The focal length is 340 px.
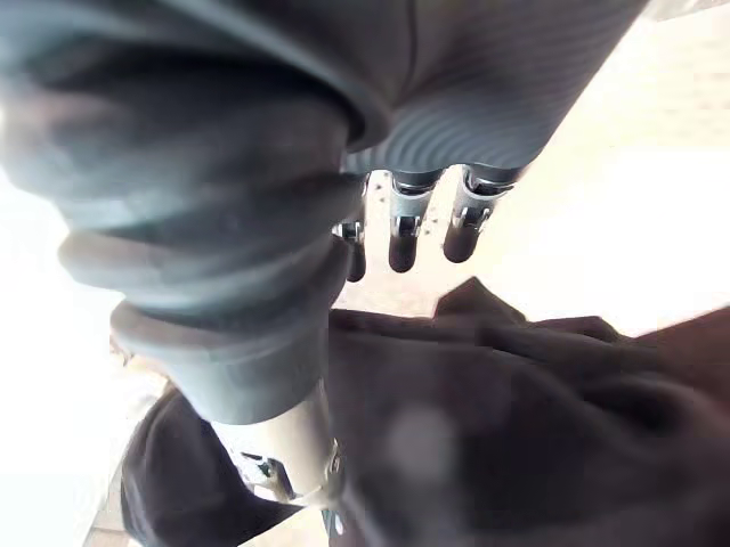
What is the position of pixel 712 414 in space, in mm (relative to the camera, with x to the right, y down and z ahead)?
(143, 51, 135)

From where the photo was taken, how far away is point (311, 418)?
0.078 meters

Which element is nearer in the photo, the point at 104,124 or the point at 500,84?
the point at 104,124

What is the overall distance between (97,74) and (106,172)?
1.2 cm

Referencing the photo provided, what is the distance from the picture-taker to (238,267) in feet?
0.179

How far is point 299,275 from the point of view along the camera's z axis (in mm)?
63

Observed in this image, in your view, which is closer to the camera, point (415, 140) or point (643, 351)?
point (415, 140)

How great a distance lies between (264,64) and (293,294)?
3.5cm

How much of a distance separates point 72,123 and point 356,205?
1.73 inches

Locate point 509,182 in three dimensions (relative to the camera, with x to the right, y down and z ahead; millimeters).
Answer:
(57, -38, 127)

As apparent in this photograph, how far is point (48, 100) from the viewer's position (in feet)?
0.137

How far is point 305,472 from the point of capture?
8.7 centimetres

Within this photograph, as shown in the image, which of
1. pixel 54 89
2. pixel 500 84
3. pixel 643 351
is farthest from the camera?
pixel 643 351

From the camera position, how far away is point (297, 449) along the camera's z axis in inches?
3.15

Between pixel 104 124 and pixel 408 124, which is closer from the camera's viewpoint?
pixel 104 124

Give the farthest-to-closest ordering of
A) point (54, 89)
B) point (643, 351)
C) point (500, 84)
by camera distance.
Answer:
point (643, 351) > point (500, 84) > point (54, 89)

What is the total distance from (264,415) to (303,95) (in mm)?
57

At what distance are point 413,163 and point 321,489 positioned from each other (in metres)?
0.090

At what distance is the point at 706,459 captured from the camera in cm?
13.0

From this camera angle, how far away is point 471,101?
0.222 ft

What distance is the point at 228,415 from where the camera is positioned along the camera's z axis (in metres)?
0.067

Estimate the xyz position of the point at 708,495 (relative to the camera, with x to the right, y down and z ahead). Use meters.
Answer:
(0.130, 0.077, 0.122)

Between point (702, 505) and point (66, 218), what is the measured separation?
0.670 ft
